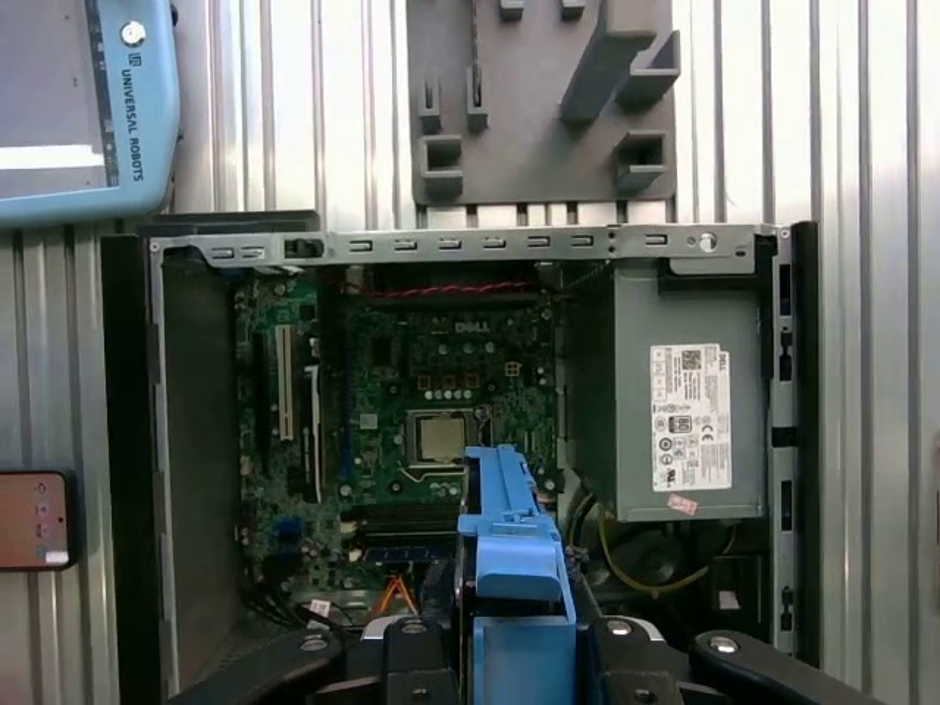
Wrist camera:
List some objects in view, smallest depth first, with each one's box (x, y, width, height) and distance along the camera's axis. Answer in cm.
black smartphone: [0, 470, 78, 101]; 44.3 cm
green computer motherboard: [235, 275, 326, 318]; 44.4 cm

